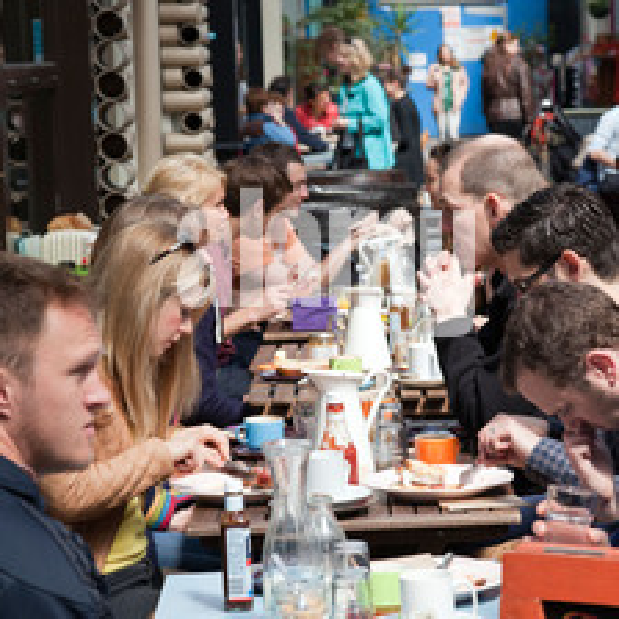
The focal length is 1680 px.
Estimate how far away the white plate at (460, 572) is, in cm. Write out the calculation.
Edge pixels: (371, 581), (501, 572)
Actual size ~ 25.1 cm
Size in pixels = sqrt((501 - 371)**2 + (581 - 572)**2) = 130 px
Distance from the camera = focal length * actual size / size in pixels = 1680 * 25.1 / 130 = 324.4 cm
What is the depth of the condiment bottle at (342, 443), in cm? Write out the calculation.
Edge pixels: (328, 400), (352, 485)
Actual size ~ 21.3 cm
Size in pixels = sqrt((352 - 328)**2 + (485 - 400)**2) = 88 px
Distance from the camera = focal length * actual size / size in pixels = 1680 * 21.3 / 88 = 406.6 cm
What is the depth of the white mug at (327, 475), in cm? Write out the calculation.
Edge pixels: (330, 449), (330, 502)
Actual size ~ 11.8 cm
Size in pixels = 502 - 449 = 53 px
Distance from the camera = focal length * actual size / size in pixels = 1680 * 11.8 / 53 = 374.0 cm
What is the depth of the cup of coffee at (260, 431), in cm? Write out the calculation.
Edge pixels: (239, 432), (285, 432)
Actual size ~ 12.0 cm
Size in pixels = 285 - 239 = 46 px
Distance from the camera = focal length * actual size / size in pixels = 1680 * 12.0 / 46 = 438.3 cm
